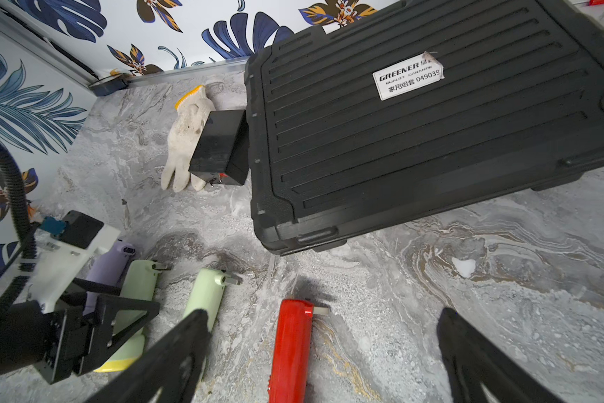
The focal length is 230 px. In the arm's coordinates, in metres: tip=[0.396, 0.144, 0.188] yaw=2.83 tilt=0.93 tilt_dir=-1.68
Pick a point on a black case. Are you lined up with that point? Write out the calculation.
Black case: pixel (545, 107)
Spot straight below the gripper: (370, 313)
Error right in the image ≈ 0.167 m
Error up in the image ≈ 0.148 m
Image right, in the arm's axes = (cos(yaw), sin(yaw)) = (cos(2.83), sin(2.83)) = (-0.952, 0.307)
Image up, in the arm's axes = (-sin(yaw), cos(yaw)) = (-0.307, -0.952)
Move = error right * image right + error up * image up = 0.167 * (-0.952, 0.307) + 0.148 * (-0.307, -0.952) = (-0.204, -0.090) m
New position = tip + move = (0.396, 0.144) + (-0.204, -0.090) = (0.192, 0.054) m
Length of the move = sqrt((-0.204)^2 + (-0.090)^2) = 0.223 m
Lined up (within 0.02 m)? 0.223 >= 0.02, so no
